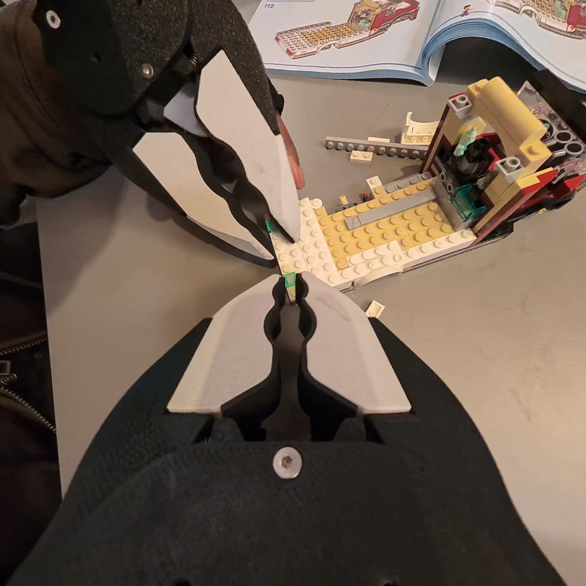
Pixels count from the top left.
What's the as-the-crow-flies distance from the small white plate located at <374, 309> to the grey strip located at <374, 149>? 12.5 cm
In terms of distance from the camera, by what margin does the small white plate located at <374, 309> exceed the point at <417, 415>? 9.2 cm
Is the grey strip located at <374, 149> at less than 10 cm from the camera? Nope
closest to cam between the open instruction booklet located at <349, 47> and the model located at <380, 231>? The model
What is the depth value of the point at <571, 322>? 13.8 cm
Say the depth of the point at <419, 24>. 21.0 cm
